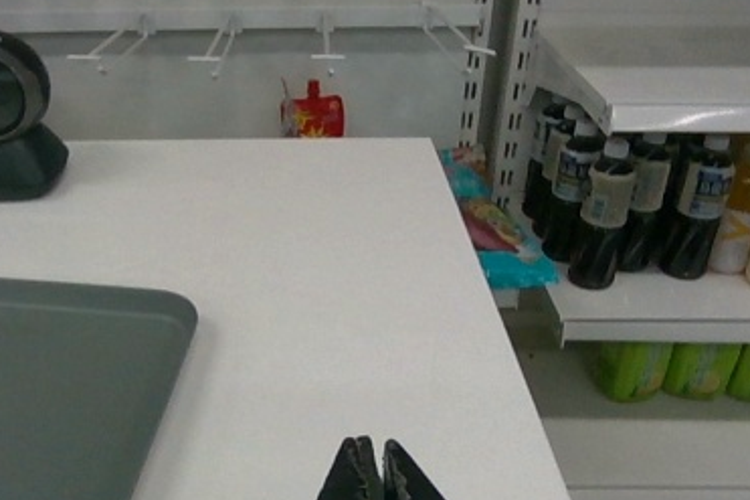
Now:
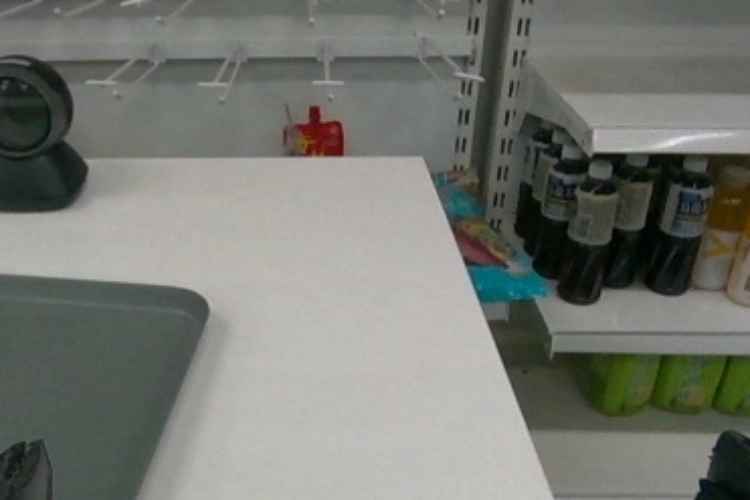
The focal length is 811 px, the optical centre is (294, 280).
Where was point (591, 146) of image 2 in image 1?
[609, 124]
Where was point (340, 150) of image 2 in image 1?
[341, 127]
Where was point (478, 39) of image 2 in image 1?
[486, 8]
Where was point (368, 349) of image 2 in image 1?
[374, 360]
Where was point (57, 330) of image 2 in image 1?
[29, 341]
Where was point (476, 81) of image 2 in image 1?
[484, 54]
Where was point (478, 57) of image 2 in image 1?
[486, 27]
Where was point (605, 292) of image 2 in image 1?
[618, 276]
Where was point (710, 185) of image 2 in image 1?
[732, 163]
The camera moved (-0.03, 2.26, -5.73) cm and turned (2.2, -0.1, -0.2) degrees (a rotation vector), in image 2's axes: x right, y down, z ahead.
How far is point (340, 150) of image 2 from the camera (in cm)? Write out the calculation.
Same point in image 1: (341, 127)
Lens distortion: small
With the camera's turn undone = (341, 127) rotated by (-2.2, 0.1, 0.2) degrees = (343, 159)
Parallax in y = 159 - 150 = 9 px, too small to triangulate
Depth by eye ≈ 126.0 cm
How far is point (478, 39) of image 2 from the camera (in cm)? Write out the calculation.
Same point in image 1: (486, 8)
Lens distortion: small
With the camera's turn undone = (486, 8) rotated by (-2.2, 0.1, 0.2) degrees = (486, 43)
Parallax in x = 486 - 478 = 8 px, too small to triangulate
Depth by eye ≈ 123.7 cm
